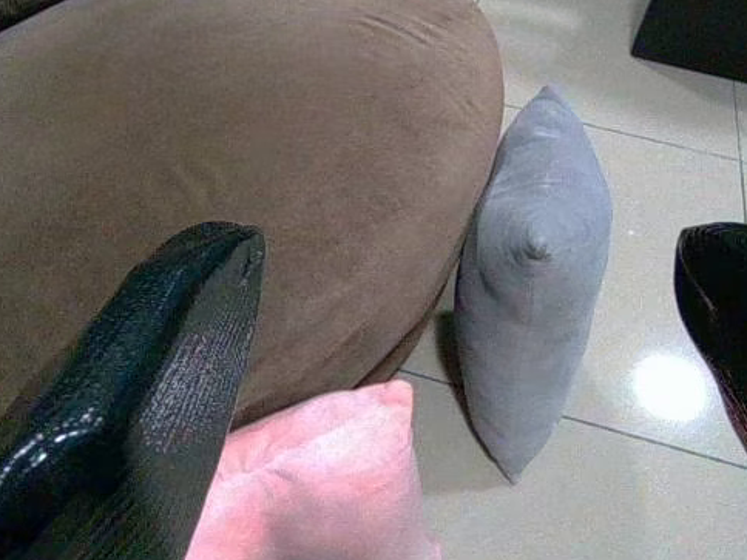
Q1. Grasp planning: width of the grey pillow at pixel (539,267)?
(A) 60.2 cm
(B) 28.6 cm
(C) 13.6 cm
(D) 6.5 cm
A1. C

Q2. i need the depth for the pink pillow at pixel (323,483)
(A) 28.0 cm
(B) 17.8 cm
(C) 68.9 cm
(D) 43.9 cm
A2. D

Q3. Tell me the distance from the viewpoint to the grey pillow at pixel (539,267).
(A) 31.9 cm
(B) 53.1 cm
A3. B

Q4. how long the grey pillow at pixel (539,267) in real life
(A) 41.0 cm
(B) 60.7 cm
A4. A

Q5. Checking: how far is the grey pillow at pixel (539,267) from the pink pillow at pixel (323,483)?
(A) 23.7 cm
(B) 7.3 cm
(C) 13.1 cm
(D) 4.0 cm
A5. A

